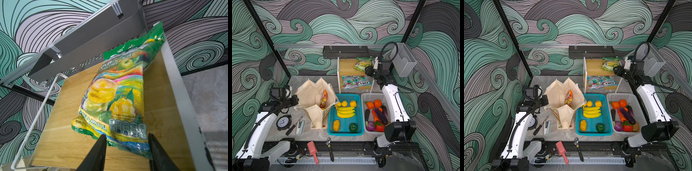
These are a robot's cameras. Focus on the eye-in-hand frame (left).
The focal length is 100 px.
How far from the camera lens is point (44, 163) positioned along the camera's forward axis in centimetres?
18.8

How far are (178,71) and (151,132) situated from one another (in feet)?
0.234

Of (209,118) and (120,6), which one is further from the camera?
(209,118)

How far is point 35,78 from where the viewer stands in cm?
35.0

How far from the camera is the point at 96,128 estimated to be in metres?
0.119

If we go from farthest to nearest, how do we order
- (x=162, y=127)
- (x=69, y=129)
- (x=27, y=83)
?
(x=27, y=83), (x=69, y=129), (x=162, y=127)

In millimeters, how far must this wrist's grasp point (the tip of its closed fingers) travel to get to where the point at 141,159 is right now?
34

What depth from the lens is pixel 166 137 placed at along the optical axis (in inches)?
3.82

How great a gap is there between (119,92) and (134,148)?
1.99 inches

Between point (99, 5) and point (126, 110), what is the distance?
1.072 ft

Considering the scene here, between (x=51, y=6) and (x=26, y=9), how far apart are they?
85mm

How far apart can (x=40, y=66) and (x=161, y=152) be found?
18.20 inches

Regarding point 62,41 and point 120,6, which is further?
point 62,41

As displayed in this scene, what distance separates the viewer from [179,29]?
0.314 meters

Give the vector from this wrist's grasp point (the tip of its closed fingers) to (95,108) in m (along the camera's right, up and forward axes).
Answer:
(-0.032, 0.023, 0.027)

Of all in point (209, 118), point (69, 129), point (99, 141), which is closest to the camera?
point (99, 141)

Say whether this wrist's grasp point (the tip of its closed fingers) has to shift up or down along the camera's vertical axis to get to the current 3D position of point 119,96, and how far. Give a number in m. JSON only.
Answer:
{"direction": "up", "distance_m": 0.039}

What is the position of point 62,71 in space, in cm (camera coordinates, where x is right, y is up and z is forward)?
(-14.6, 3.9, 29.7)

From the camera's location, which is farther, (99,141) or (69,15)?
(69,15)

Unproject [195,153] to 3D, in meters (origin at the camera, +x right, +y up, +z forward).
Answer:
(0.059, -0.046, 0.062)

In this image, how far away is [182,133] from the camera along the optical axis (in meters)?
0.090

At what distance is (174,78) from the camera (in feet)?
0.316

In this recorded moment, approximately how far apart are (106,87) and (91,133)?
0.070 meters

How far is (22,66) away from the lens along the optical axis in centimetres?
51.1

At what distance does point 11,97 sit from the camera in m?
0.716

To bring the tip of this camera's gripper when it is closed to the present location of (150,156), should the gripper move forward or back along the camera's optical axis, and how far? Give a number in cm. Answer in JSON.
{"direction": "back", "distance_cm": 1.9}

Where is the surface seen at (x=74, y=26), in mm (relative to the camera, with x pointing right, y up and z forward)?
(-129, 186, 342)
